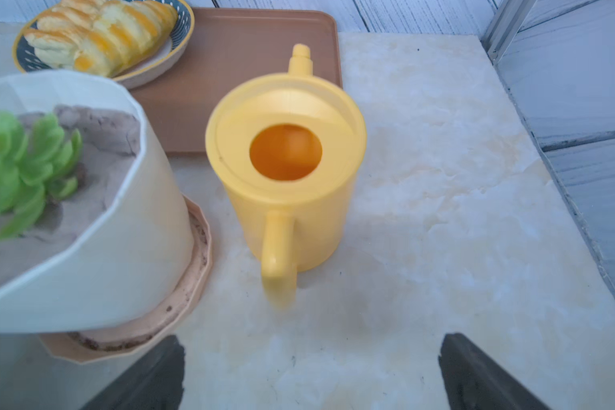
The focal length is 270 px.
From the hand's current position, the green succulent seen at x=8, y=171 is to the left.
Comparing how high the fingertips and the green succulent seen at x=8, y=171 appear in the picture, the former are lower.
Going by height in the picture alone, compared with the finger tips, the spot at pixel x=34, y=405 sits lower.
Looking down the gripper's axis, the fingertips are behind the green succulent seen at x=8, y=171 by 5.0 cm.
